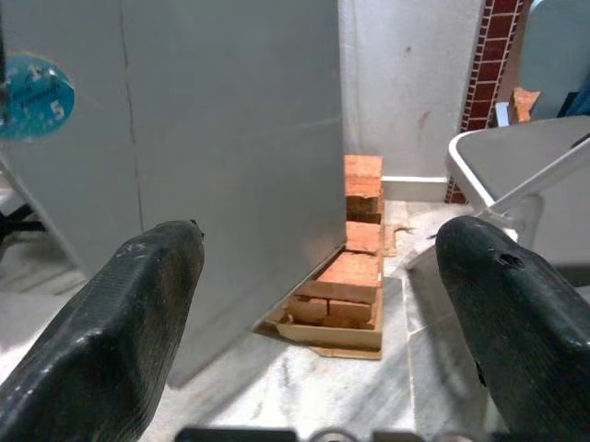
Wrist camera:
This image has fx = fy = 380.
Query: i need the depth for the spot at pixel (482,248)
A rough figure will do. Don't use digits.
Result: eight centimetres
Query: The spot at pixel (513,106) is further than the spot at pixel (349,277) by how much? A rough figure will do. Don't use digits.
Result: sixteen centimetres
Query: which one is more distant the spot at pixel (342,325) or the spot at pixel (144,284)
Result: the spot at pixel (342,325)
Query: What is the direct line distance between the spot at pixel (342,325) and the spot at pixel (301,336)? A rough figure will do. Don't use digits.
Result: ten centimetres
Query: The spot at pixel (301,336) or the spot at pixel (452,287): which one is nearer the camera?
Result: the spot at pixel (452,287)
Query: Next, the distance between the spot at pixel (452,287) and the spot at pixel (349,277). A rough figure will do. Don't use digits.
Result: seventy-two centimetres
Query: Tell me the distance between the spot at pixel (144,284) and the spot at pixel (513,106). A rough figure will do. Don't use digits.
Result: one hundred eleven centimetres
